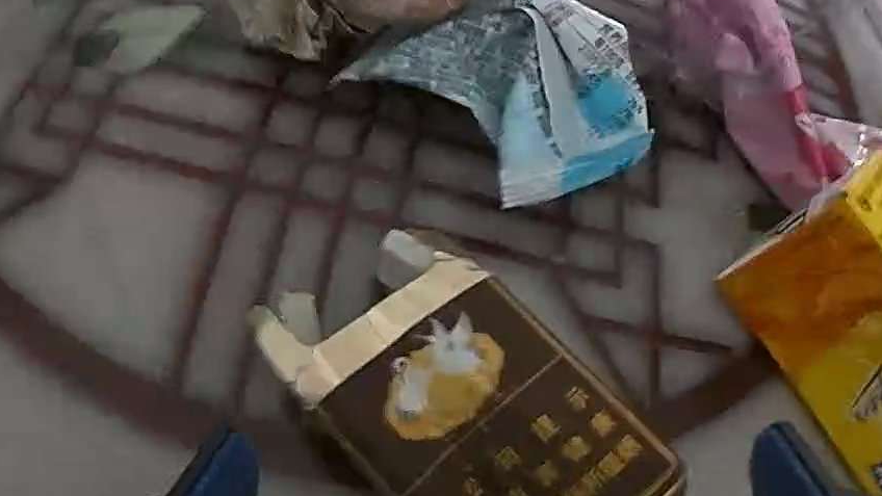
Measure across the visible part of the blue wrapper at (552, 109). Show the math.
Actual size ≈ 6.5 cm
Endpoints: (441, 23), (628, 168)
Size in pixels = sqrt((628 - 441)^2 + (168 - 23)^2) = 237 px
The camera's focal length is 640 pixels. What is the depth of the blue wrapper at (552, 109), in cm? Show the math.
Distance from the camera = focal length * actual size / size in pixels = 640 * 6.5 / 237 = 17.6 cm
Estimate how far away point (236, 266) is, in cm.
14.7
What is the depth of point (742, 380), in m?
0.182
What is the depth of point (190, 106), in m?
0.161
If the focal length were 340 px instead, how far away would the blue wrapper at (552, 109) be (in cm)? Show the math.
Distance from the camera = focal length * actual size / size in pixels = 340 * 6.5 / 237 = 9.3 cm
